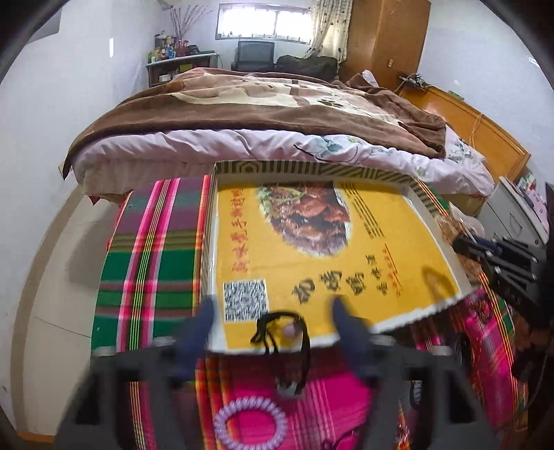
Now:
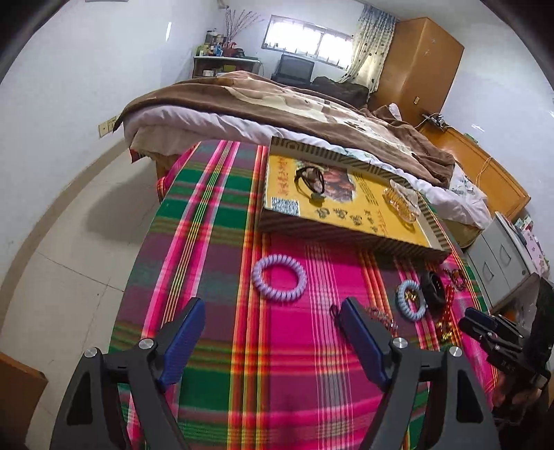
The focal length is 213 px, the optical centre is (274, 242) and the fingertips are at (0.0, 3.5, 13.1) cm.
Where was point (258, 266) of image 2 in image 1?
[220, 421]
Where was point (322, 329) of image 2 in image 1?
out of view
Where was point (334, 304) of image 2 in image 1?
[328, 439]
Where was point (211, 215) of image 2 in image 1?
[147, 340]
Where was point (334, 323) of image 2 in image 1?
out of view
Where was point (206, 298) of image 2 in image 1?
out of view
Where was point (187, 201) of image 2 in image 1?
[117, 319]
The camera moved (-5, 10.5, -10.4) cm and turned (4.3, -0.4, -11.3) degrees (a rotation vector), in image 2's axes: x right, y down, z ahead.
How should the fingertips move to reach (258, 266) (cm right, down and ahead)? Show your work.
In image 1: (220, 421)
Lens distortion: too large to triangulate
Depth by eye ≈ 20.5 cm
Right of the camera = (x - centre x) · depth / focal length = (258 - 274) · 20.5 / 213 = -1.5 cm
Down from the camera = (y - centre y) · depth / focal length = (266 - 242) · 20.5 / 213 = 2.3 cm
Offset = (right, down, depth) - fingertips = (-1.5, 2.3, 20.5) - (0.0, 3.5, 13.1) = (-1.5, -1.2, 7.4) cm
Would the fingertips close on that exact spot? no
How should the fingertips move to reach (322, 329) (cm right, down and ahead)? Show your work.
In image 1: out of view, so can't triangulate
Depth by eye ≈ 18.2 cm
Right of the camera ≈ 4.4 cm
Down from the camera ≈ 8.1 cm
Offset = (right, down, depth) - fingertips = (4.4, 8.1, 18.2) - (0.0, 3.5, 13.1) = (4.4, 4.6, 5.1) cm
Would the fingertips close on that exact spot? no
